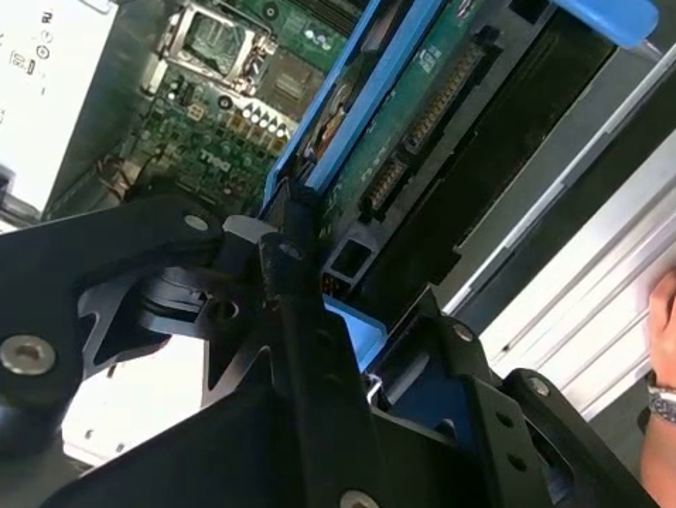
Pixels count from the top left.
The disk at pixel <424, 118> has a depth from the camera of 12.4 centimeters.
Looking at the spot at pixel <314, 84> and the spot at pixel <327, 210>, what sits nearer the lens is the spot at pixel <327, 210>.
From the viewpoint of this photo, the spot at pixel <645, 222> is 49.5 centimeters away.
